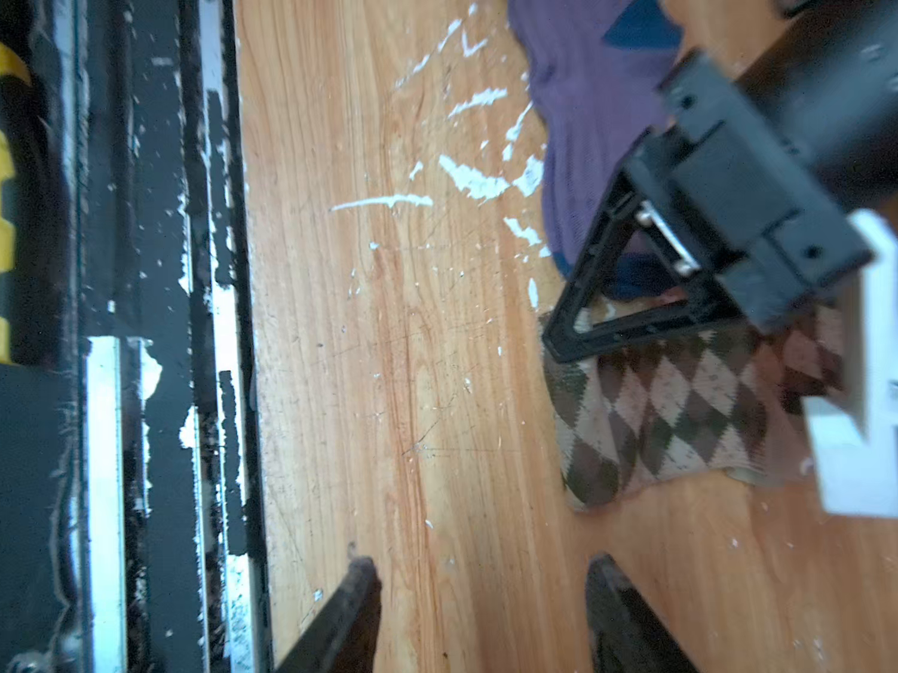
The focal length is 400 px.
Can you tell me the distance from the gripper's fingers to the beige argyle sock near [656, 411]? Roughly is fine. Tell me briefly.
Close to 15 centimeters.
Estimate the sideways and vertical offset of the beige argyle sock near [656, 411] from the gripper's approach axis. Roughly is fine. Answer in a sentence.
It's 9 centimeters to the right and 4 centimeters down.
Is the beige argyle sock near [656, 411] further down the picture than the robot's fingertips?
No.
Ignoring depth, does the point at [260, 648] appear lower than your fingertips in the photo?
Yes.
